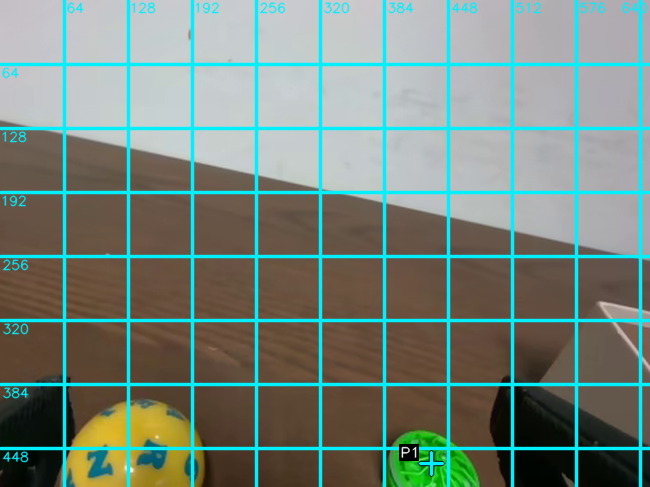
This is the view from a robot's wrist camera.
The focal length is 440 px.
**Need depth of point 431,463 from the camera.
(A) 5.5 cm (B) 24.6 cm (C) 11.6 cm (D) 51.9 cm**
B

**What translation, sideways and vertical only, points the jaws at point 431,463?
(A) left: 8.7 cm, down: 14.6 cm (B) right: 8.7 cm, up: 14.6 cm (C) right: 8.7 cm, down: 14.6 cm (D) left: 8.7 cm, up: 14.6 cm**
C

